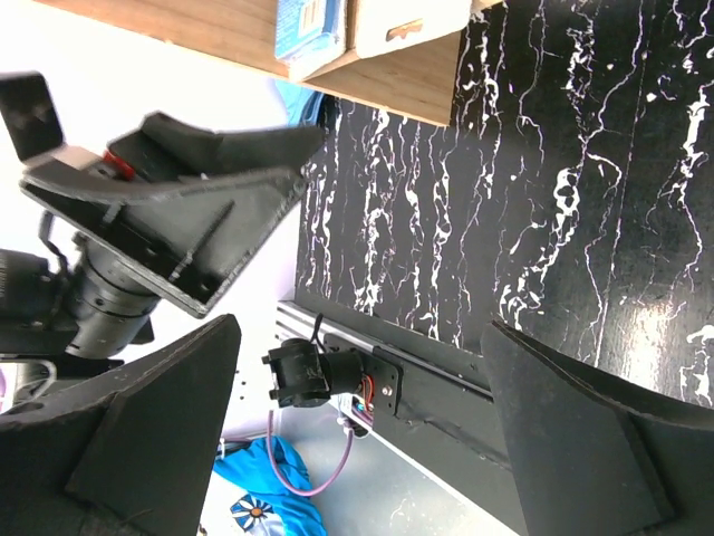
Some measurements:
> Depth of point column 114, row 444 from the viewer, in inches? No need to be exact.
3 in
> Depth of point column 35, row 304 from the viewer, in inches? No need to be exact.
10 in
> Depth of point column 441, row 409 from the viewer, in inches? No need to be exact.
21 in
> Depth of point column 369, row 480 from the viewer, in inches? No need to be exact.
25 in
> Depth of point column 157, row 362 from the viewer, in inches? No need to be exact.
4 in
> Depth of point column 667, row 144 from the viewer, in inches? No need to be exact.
13 in
